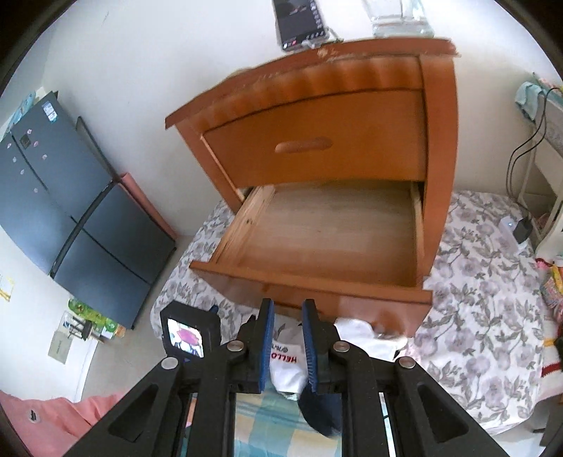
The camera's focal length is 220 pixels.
point (151, 276) camera depth = 148.5 cm
pixel of the drawer = (327, 239)
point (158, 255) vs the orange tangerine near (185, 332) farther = Not found
can see the nightstand = Yes
point (440, 276) distance to camera = 42.7 cm
